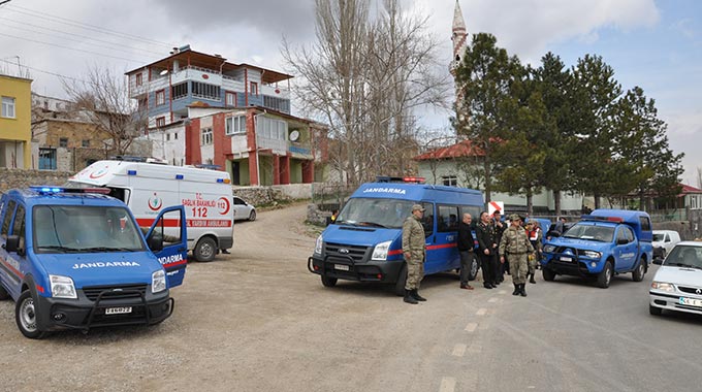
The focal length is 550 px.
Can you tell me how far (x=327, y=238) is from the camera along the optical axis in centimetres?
1154

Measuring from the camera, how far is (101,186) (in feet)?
46.0

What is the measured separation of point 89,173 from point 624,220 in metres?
16.0

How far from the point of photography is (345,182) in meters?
33.2

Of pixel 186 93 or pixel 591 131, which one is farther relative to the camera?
pixel 186 93

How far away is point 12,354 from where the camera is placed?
652 centimetres

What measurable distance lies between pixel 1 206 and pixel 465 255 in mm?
9548

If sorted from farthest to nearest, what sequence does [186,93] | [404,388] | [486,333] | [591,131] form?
1. [186,93]
2. [591,131]
3. [486,333]
4. [404,388]

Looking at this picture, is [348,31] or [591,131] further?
[591,131]

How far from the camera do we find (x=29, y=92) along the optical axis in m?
34.8

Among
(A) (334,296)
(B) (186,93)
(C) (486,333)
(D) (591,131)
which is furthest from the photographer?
(B) (186,93)

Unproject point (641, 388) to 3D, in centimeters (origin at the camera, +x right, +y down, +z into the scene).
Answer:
(308, 204, 586)

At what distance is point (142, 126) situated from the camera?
42.5 metres

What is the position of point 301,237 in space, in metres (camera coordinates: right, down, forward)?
(-2.32, 1.98, 26.09)

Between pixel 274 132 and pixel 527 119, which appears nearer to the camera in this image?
pixel 527 119

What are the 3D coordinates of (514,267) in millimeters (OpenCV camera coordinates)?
(3783, 1659, 12758)

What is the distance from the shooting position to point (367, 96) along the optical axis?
29438mm

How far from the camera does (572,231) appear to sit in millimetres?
15875

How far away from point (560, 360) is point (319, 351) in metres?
3.04

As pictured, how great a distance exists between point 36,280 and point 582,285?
1326 cm

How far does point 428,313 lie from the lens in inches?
394

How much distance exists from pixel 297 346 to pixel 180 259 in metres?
3.40

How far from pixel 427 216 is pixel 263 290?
4038mm
